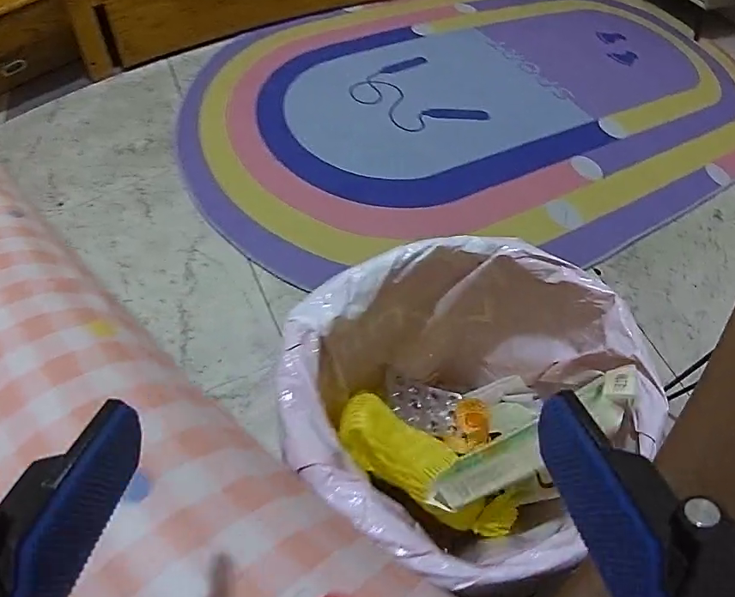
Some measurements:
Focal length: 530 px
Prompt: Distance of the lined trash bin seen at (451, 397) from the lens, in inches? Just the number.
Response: 20.9

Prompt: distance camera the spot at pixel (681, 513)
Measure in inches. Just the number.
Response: 2.7

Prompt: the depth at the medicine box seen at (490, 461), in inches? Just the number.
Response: 13.3

